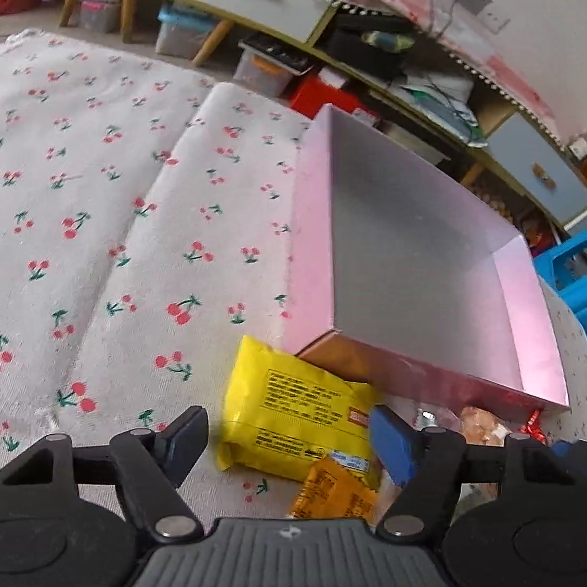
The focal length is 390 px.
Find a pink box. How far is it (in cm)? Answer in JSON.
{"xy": [415, 289], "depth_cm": 28.5}
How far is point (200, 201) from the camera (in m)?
0.22
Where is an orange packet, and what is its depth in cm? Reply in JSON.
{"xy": [331, 491], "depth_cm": 16.1}
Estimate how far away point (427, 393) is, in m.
0.22
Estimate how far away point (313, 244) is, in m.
0.20
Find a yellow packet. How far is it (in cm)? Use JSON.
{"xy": [287, 414], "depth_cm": 16.7}
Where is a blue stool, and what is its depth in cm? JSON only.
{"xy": [585, 301], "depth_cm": 81.6}
